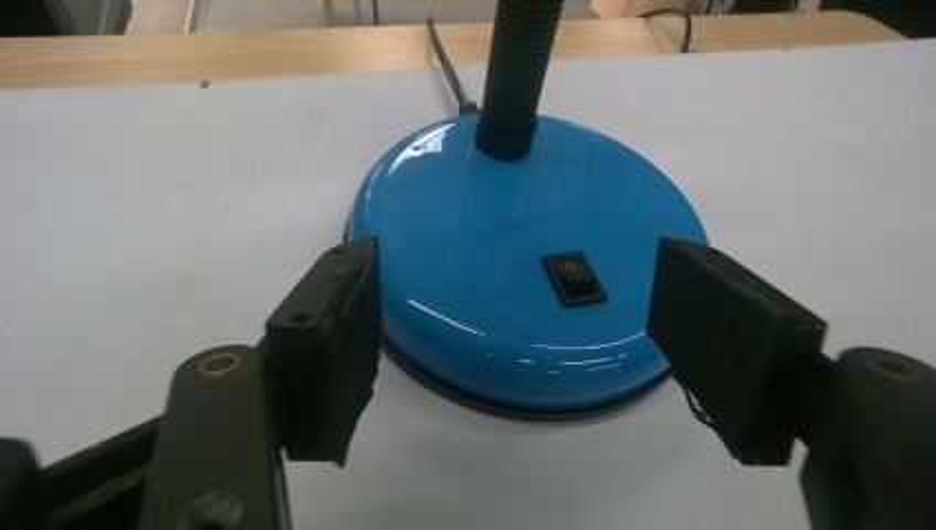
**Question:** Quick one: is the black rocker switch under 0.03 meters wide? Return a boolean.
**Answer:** true

